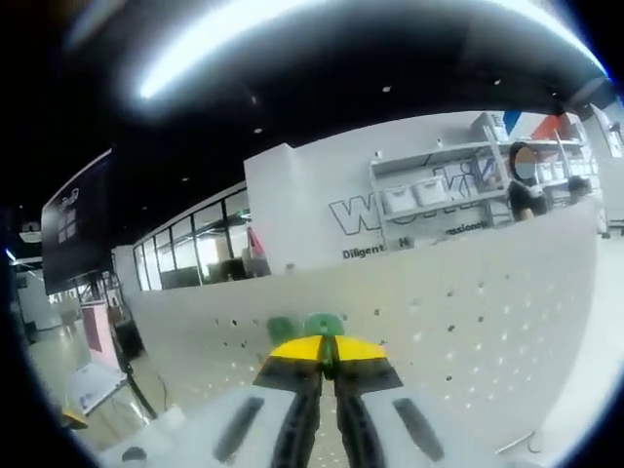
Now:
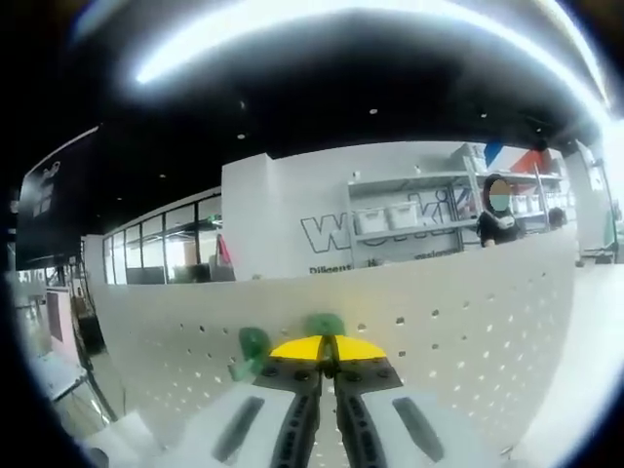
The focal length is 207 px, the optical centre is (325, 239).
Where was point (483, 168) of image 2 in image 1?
[504, 136]
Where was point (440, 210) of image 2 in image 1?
[466, 182]
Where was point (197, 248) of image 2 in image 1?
[228, 243]
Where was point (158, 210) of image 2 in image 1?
[185, 212]
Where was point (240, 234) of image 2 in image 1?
[270, 225]
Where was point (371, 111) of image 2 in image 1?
[385, 89]
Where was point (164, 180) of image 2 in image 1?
[187, 183]
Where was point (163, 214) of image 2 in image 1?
[191, 215]
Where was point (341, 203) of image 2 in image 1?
[367, 183]
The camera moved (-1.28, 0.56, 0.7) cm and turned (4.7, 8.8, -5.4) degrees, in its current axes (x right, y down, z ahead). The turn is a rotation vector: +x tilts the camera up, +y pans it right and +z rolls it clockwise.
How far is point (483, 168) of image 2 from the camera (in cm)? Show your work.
Match in image 1: (504, 136)
Lens distortion: too large to triangulate
Depth: about 194.1 cm
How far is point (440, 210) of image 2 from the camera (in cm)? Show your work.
Match in image 1: (466, 182)
Lens distortion: too large to triangulate
Depth: about 248.6 cm
